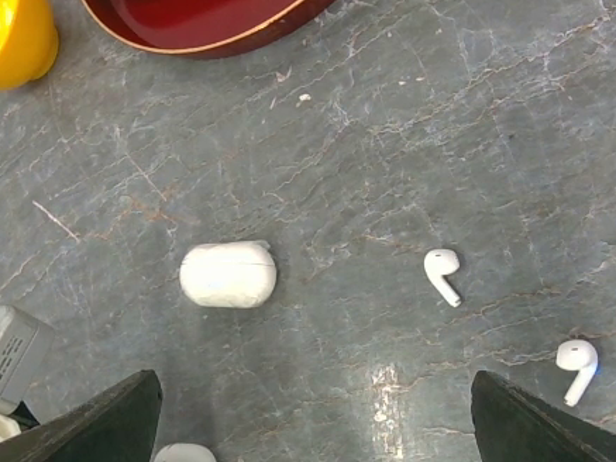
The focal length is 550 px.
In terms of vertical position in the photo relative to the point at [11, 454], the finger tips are further up.
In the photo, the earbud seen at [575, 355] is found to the right of the gripper.
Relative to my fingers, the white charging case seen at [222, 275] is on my left.
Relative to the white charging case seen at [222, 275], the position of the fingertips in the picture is lower.
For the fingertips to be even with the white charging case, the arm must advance 15.3 centimetres.
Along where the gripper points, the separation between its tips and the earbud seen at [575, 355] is 6.9 centimetres.
